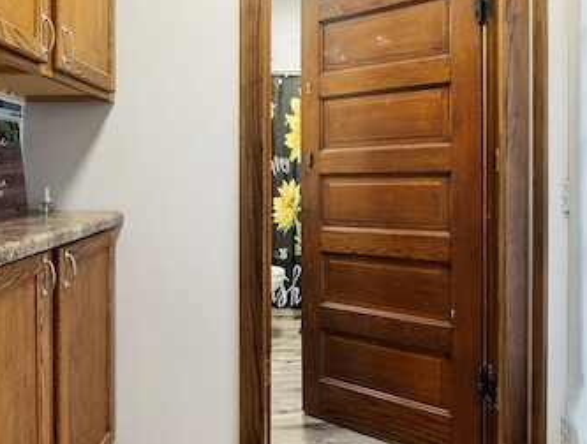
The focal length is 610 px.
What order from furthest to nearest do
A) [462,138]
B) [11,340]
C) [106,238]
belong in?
[462,138] > [106,238] > [11,340]

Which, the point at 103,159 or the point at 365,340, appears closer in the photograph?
the point at 103,159

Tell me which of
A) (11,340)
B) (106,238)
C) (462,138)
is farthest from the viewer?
(462,138)

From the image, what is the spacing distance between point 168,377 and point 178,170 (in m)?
0.73

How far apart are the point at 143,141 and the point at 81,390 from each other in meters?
0.84

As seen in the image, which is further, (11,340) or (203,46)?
(203,46)

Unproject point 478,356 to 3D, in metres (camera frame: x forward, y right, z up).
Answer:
(2.41, 0.67, -0.49)

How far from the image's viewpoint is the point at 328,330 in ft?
9.13

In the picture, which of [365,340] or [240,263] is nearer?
[240,263]

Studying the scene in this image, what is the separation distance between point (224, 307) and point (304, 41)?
1.28 metres

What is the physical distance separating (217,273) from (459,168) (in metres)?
0.99

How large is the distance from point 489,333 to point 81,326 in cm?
146

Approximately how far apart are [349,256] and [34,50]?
1.64 metres

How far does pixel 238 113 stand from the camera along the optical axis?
2105 millimetres

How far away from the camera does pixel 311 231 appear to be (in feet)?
9.11

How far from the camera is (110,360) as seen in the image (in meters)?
2.06

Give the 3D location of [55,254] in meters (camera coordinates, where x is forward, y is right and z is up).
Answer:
(1.49, -0.60, -0.08)

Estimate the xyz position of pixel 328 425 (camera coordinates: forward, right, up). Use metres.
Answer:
(2.79, 0.14, -0.88)

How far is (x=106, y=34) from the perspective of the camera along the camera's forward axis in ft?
6.46

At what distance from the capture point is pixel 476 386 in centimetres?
242

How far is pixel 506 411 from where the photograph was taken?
2302mm

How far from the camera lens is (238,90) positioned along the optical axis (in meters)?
2.10

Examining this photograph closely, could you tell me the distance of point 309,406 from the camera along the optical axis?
2.87 m
